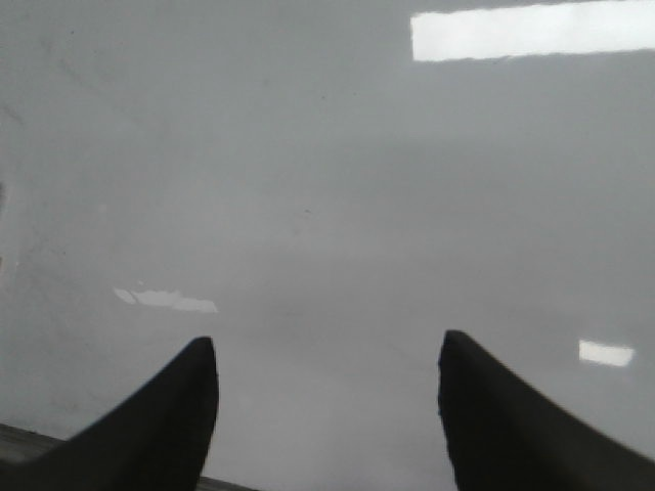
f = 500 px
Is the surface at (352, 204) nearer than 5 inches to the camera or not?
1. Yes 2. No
2. No
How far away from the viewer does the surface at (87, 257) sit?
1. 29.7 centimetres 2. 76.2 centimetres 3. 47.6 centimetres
1. 29.7 centimetres
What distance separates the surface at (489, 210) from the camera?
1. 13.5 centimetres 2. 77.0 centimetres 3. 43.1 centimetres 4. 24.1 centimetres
4. 24.1 centimetres
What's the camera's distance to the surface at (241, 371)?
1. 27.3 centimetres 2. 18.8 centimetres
1. 27.3 centimetres
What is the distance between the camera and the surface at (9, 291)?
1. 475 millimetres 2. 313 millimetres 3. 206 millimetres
2. 313 millimetres
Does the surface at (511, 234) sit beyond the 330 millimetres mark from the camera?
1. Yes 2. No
2. No
